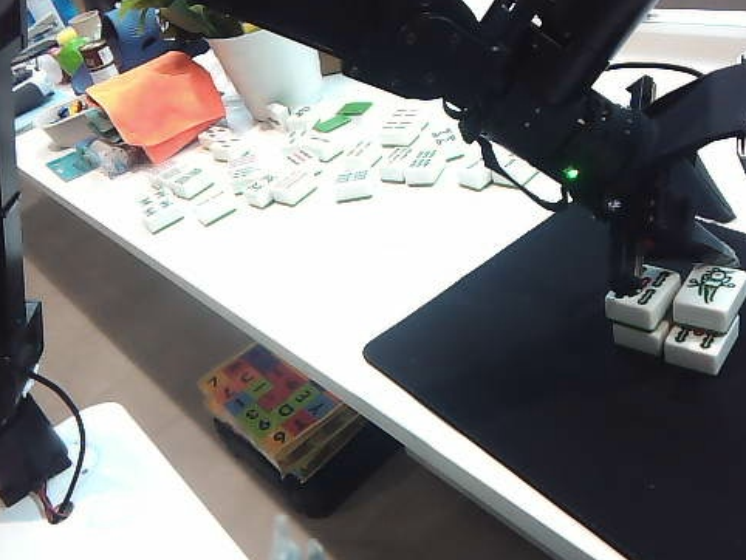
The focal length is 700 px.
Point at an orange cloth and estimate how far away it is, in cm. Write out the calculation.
Pixel: (164, 99)
Opposite edges: (117, 131), (206, 71)
Apparent size = √((206 - 117)² + (131 - 71)²) = 107 px
Real size ≈ 15.9 cm
Distance = focal length × real size / apparent size = 700 × 15.9 / 107 = 104.0 cm
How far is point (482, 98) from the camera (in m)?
0.406
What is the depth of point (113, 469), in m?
0.549
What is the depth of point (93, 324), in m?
2.158
